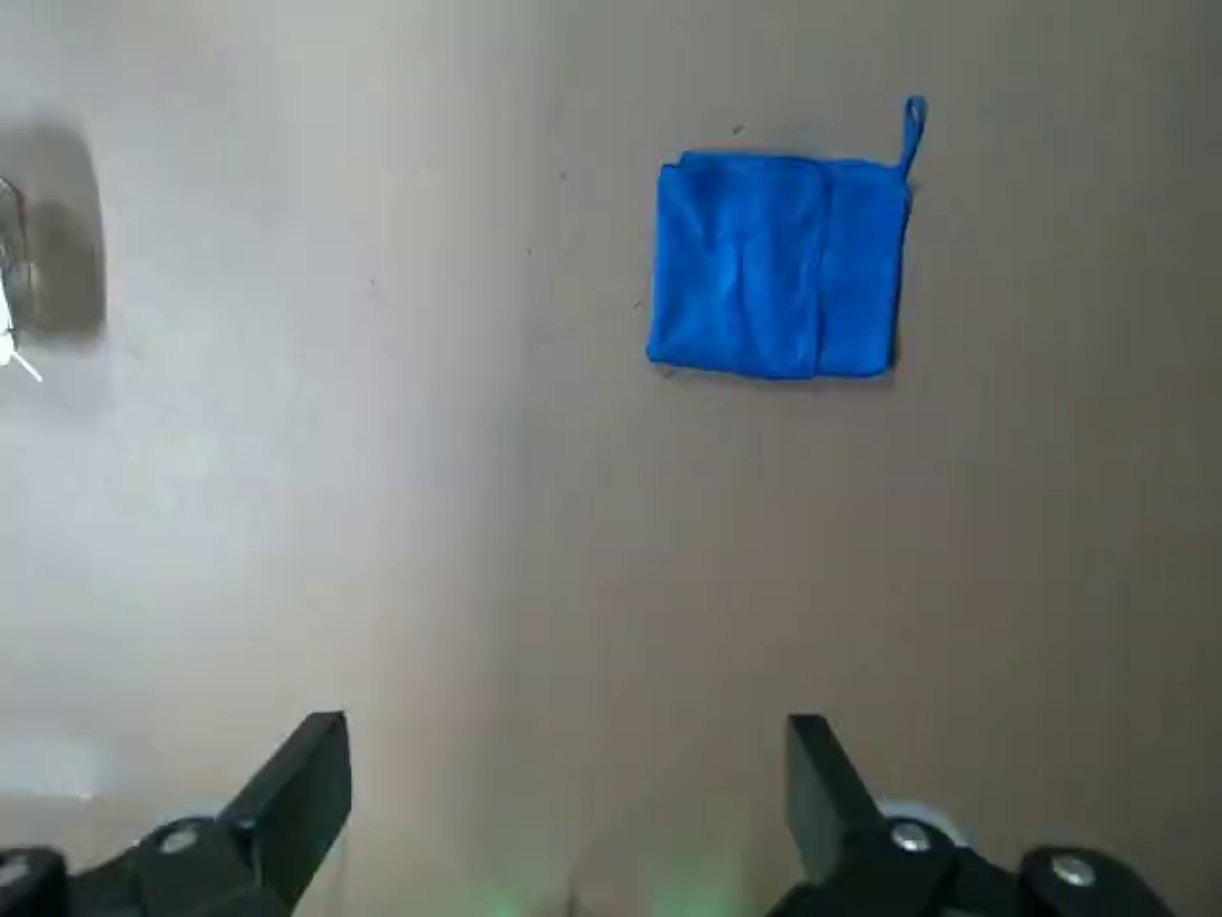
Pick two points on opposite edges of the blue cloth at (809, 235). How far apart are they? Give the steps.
Actual size ≈ 16.9 cm
Endpoints: (658, 225), (902, 242)
Size in the image = √((902 − 658)² + (242 − 225)²) = 245 px
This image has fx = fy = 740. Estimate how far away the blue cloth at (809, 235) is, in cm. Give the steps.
Depth = focal length × actual size ÷ size in the image = 740 × 16.9 ÷ 245 = 51.0 cm
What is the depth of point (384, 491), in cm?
56.6
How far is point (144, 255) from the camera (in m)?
0.529
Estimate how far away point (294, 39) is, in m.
0.493
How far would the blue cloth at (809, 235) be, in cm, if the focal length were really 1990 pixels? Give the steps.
Depth = focal length × actual size ÷ size in the image = 1990 × 16.9 ÷ 245 = 137.3 cm
